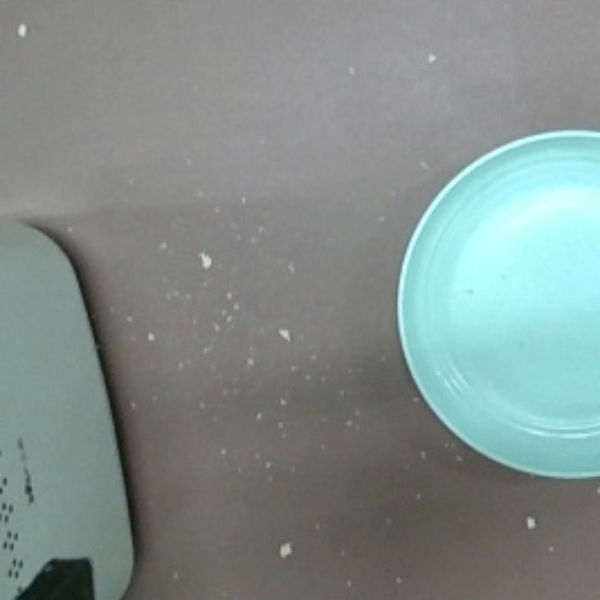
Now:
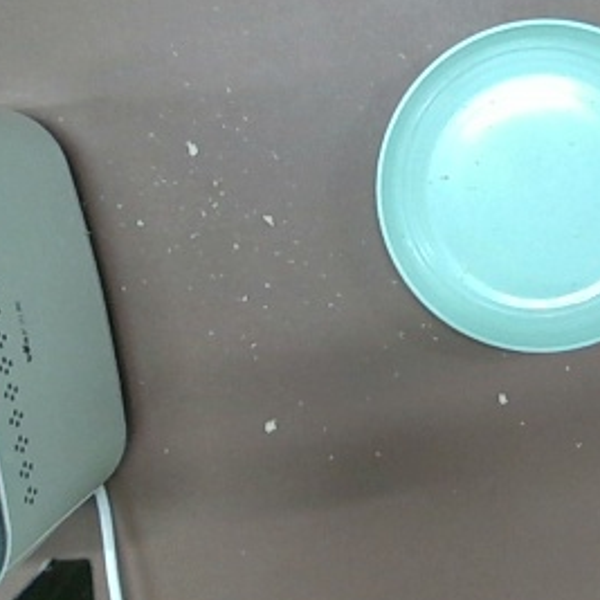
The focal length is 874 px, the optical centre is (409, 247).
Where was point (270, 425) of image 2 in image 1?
[285, 549]
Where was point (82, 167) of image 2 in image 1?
[91, 278]
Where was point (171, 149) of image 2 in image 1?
[184, 260]
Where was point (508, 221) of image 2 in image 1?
[536, 337]
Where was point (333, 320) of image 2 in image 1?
[352, 439]
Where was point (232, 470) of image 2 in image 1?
[244, 596]
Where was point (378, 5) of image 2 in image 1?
[399, 113]
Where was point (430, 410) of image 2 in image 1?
[453, 534]
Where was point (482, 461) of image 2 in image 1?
[508, 589]
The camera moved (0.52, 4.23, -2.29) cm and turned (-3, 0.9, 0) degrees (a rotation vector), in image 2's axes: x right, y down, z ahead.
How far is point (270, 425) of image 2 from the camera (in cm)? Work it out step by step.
In image 1: (285, 549)
Lens distortion: small
Without the rotation = (285, 549) rotated by (3, -0.9, 0) degrees = (273, 499)
Parallax in y = 499 - 425 = 74 px
Pixels from centre = 499 - 247 = 252 px
Depth = (focal length * move down - pixels from centre * move ahead) / parallax = (874 * 4.23 - 252 * (-2.29)) / 74 = (3697.02 - (-577.08)) / 74 = 4274.1 / 74 = 57.8 cm
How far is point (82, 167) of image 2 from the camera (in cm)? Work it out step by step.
In image 1: (91, 278)
Lens distortion: small
Without the rotation = (91, 278) rotated by (3, -0.9, 0) degrees = (76, 232)
Parallax in y = 232 - 167 = 65 px
Pixels from centre = 232 - 247 = -15 px
Depth = (focal length * move down - pixels from centre * move ahead) / parallax = (874 * 4.23 - (-15) * (-2.29)) / 65 = (3697.02 - 34.35) / 65 = 3662.67 / 65 = 56.3 cm
